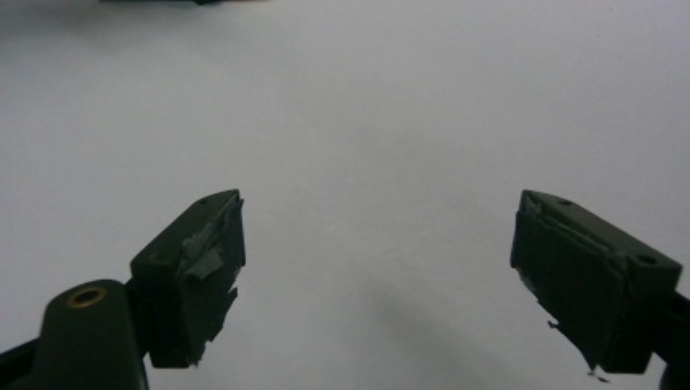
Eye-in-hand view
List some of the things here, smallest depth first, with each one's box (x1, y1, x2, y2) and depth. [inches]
- dark object: [0, 190, 244, 390], 3.2 in
- dark object: [511, 190, 690, 374], 3.2 in

